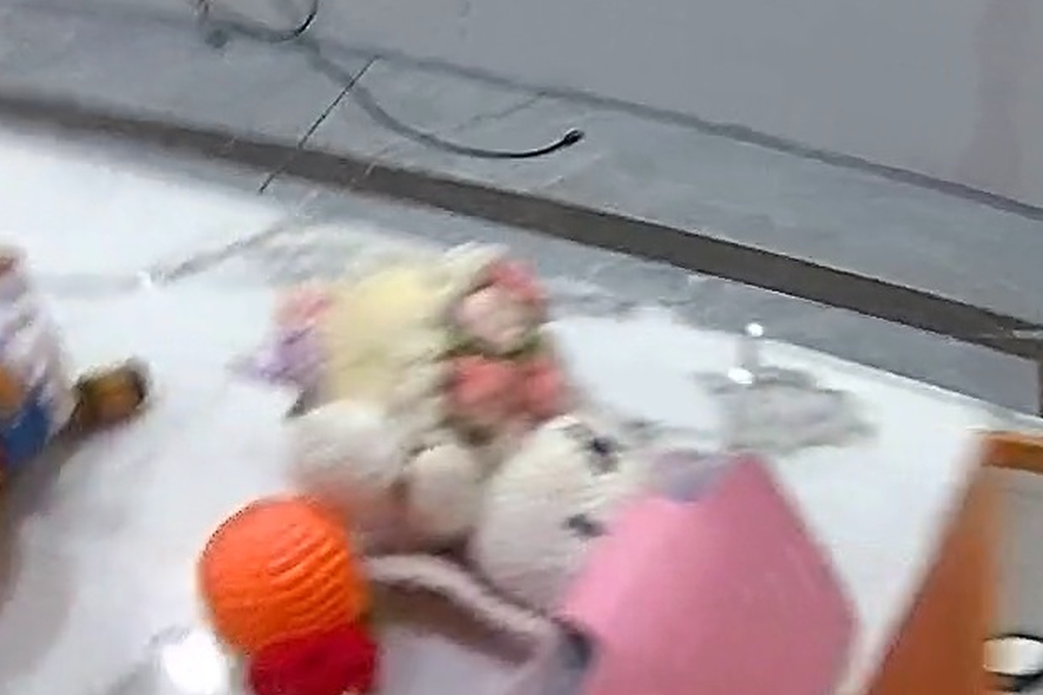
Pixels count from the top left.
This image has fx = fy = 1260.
If the left arm grips the orange crochet ball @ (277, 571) across its width and the right arm grips the pink wallet the same way, which arm's gripper is open wider, left arm or right arm? Return JSON.
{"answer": "right arm"}

Suppose someone exchanges the positions of the pink wallet and the orange crochet ball; where would the orange crochet ball sit relative to the pink wallet in the photo, right or left? Return JSON.
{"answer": "right"}

If this photo were flipped top-to-bottom, which side of the orange crochet ball would the pink wallet be on: right or left? Return JSON.
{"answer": "right"}

With a close-up lens at one fixed working distance, which of the pink wallet or the orange crochet ball would take more scanning to image completely? Return JSON.
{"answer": "the pink wallet"}

